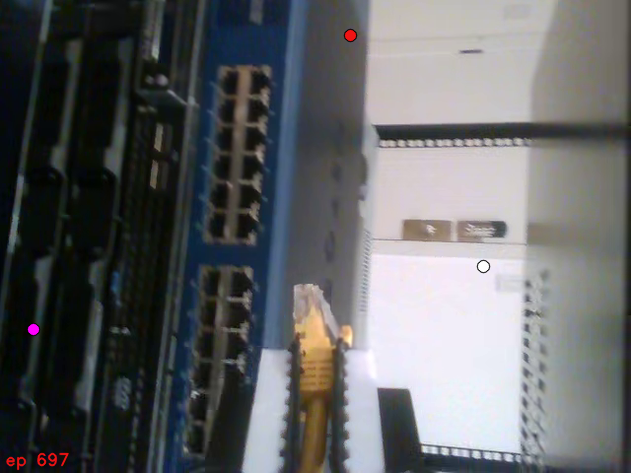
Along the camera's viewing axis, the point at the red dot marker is forty-two centimetres out.
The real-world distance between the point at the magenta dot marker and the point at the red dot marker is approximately twenty-seven centimetres.
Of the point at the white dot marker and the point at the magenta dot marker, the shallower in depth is the point at the magenta dot marker.
